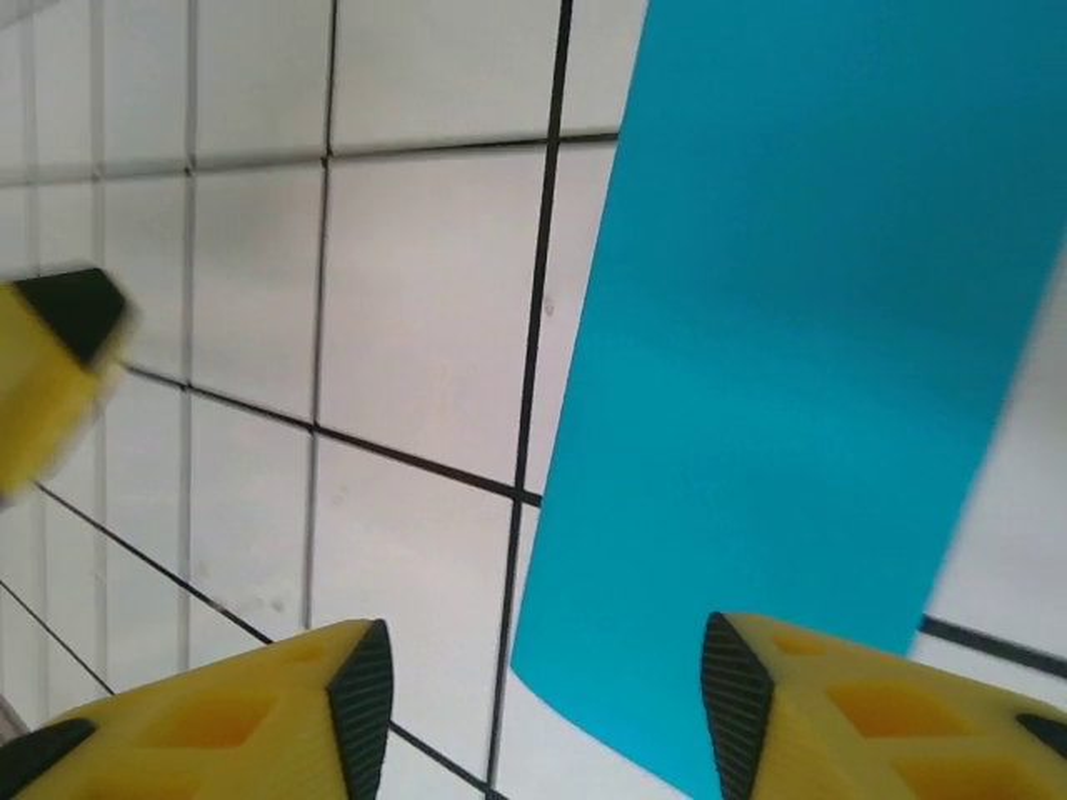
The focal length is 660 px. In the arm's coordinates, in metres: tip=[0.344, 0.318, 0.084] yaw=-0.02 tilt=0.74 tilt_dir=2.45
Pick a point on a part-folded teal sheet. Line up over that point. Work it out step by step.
Part-folded teal sheet: pixel (831, 232)
Spot straight below the gripper: (738, 539)
Gap right in the image ≈ 0.022 m
Gap up in the image ≈ 0.069 m
Image right, in the arm's axes = (cos(yaw), sin(yaw)) = (cos(-0.02), sin(-0.02)) = (1.000, -0.020)
Image up, in the arm's axes = (-sin(yaw), cos(yaw)) = (0.020, 1.000)
Move = gap right × image right + gap up × image up = 0.022 × (1.000, -0.020) + 0.069 × (0.020, 1.000) = (0.023, 0.069) m
New position = tip + move = (0.344, 0.318) + (0.023, 0.069) = (0.367, 0.387) m
Distance to move = √(0.023² + 0.069²) = 0.073 m
Lined up to begin with (within 0.02 m)? 0.073 ≥ 0.02, so no
